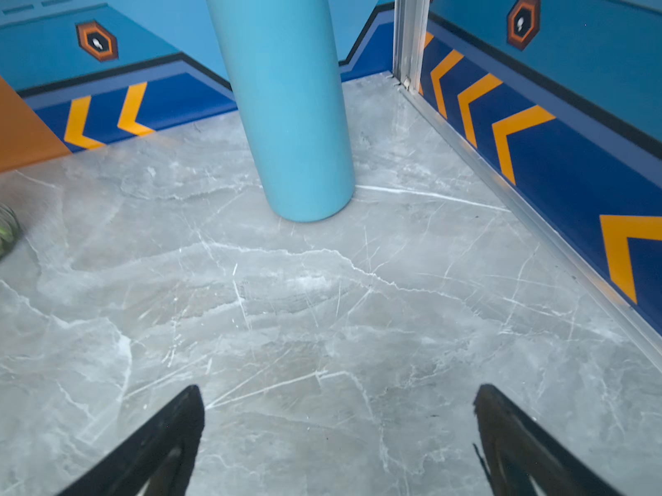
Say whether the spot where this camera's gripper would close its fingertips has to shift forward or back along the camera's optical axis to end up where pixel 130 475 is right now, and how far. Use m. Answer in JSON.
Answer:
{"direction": "back", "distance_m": 0.030}

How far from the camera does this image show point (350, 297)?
243mm

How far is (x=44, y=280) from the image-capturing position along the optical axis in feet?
0.972

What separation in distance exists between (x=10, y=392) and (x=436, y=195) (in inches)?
16.11

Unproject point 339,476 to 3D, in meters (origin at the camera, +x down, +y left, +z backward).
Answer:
(0.133, -0.005, -0.176)

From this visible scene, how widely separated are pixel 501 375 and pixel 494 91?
0.319 m

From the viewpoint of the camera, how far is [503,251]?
249 millimetres

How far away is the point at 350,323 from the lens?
230mm

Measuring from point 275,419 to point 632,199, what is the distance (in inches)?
13.15

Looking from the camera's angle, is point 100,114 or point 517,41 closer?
point 517,41

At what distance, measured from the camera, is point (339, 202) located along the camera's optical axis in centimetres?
28.1

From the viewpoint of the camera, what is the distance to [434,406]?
19.0 cm

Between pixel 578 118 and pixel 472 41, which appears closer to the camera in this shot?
pixel 578 118

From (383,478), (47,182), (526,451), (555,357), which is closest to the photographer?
(526,451)

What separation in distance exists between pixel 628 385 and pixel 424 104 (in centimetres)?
44.9

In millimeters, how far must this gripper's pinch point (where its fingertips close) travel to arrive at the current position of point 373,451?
116

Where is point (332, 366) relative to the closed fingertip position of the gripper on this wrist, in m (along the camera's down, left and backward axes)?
(0.036, 0.000, -0.117)

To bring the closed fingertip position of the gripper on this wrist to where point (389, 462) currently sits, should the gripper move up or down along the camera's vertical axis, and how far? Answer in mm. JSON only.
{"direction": "down", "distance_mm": 78}

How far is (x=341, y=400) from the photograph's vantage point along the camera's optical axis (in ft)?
0.655

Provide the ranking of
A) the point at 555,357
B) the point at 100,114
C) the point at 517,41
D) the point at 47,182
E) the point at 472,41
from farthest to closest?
the point at 100,114 > the point at 47,182 > the point at 472,41 > the point at 517,41 > the point at 555,357

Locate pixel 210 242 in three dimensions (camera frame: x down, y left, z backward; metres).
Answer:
(-0.006, 0.127, -0.299)

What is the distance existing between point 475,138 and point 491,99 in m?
0.058

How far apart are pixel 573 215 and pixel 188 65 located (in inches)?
21.61

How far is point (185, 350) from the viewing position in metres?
0.235

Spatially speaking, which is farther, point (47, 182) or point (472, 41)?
point (47, 182)

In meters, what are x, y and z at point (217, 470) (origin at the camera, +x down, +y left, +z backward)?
(0.135, 0.073, -0.186)

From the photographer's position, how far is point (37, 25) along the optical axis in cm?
35.7
